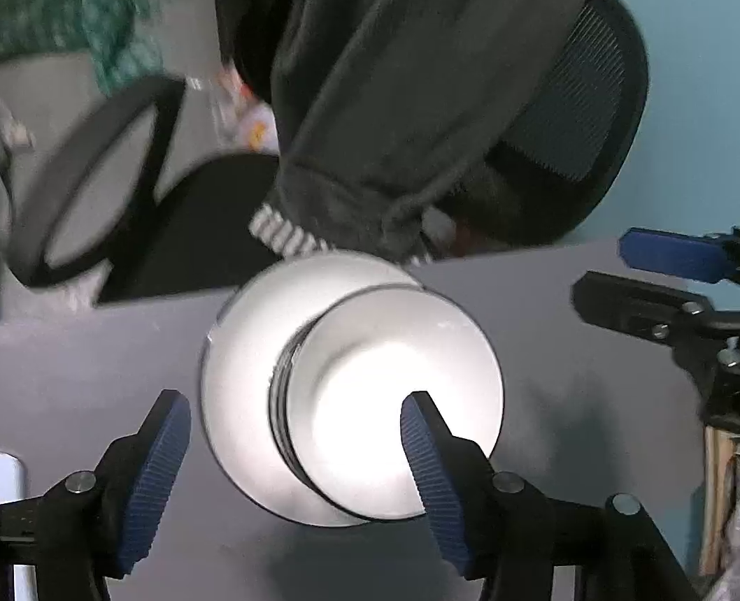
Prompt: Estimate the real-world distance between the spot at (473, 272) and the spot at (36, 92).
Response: 119.8 cm

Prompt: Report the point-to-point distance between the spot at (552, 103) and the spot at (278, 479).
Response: 40.7 cm

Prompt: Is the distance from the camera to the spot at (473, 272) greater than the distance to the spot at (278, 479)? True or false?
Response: true

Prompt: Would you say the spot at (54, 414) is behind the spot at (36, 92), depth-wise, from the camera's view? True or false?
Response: false

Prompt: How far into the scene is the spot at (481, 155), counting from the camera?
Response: 43.4 cm

